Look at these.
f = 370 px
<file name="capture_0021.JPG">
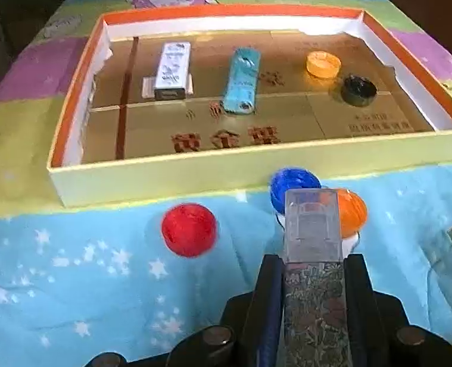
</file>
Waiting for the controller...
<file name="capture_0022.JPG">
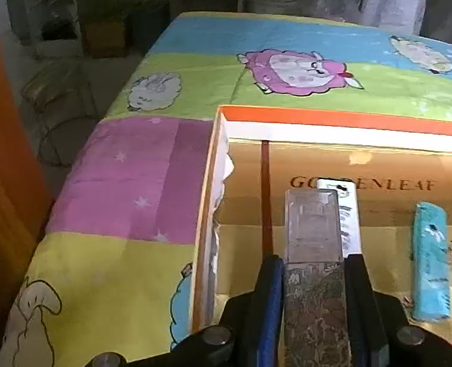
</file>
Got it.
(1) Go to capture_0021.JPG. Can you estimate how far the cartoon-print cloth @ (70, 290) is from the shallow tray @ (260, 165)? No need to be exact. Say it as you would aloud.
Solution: Thirteen centimetres
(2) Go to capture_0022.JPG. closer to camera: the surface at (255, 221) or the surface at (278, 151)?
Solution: The surface at (255, 221)
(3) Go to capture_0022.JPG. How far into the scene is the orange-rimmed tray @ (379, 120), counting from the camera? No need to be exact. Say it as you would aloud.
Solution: Twenty-six centimetres
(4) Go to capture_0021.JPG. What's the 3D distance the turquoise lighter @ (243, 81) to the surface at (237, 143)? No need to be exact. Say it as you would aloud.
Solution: Six centimetres
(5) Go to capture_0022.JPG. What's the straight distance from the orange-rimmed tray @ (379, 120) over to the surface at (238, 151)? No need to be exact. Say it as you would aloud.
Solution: Eleven centimetres
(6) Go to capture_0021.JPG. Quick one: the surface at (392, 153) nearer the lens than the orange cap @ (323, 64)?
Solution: Yes
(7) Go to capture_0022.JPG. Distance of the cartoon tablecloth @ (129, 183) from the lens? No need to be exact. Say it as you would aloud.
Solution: Twenty-five centimetres
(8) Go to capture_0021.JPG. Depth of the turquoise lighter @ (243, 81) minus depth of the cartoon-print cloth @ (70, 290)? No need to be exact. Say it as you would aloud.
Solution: Ten centimetres
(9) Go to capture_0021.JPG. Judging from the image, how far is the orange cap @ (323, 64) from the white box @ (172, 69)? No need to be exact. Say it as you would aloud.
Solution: Thirteen centimetres
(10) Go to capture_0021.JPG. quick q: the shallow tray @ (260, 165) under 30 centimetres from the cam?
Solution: Yes
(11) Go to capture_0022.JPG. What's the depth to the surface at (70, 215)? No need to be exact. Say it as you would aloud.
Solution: Twenty-three centimetres
